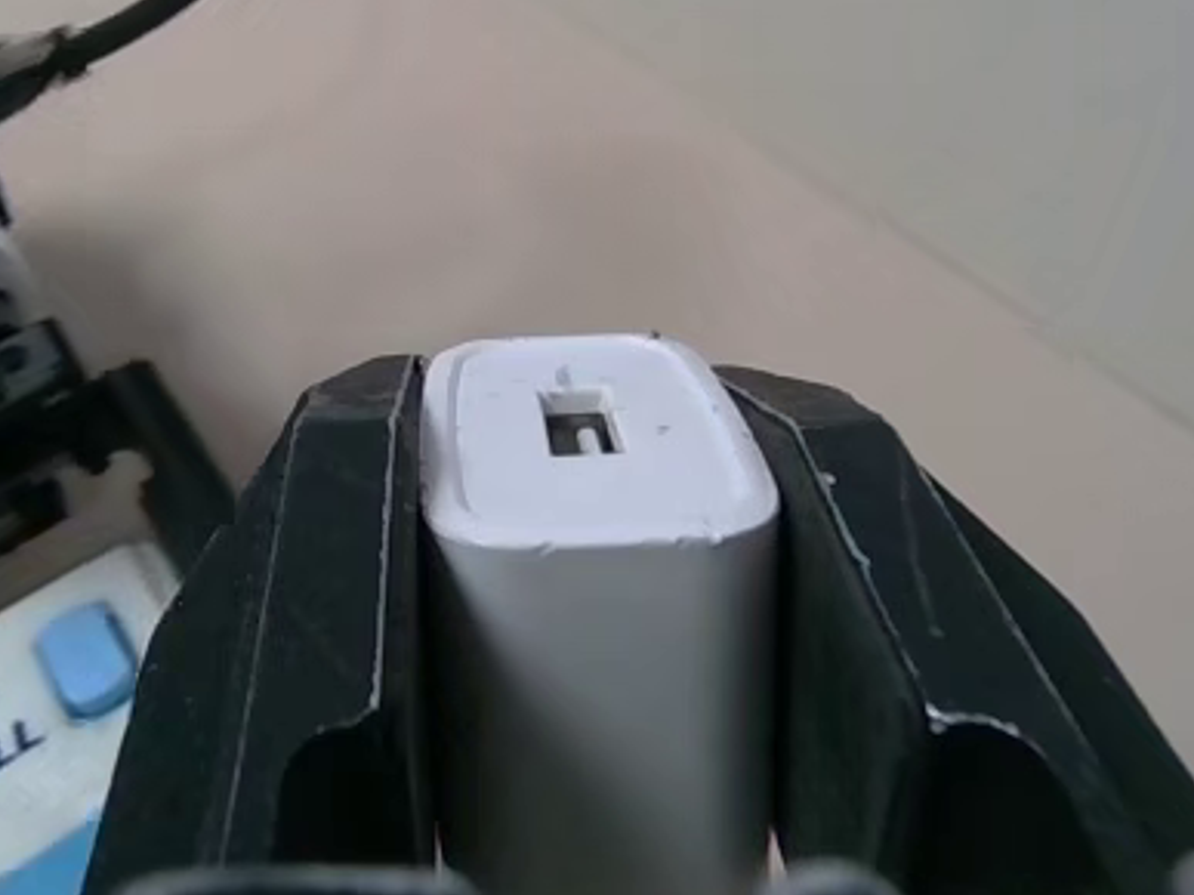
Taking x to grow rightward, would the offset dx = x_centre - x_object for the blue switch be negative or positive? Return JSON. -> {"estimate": "positive"}
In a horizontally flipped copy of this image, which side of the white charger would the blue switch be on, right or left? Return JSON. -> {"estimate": "right"}
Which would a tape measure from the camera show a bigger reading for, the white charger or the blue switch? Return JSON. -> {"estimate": "the blue switch"}
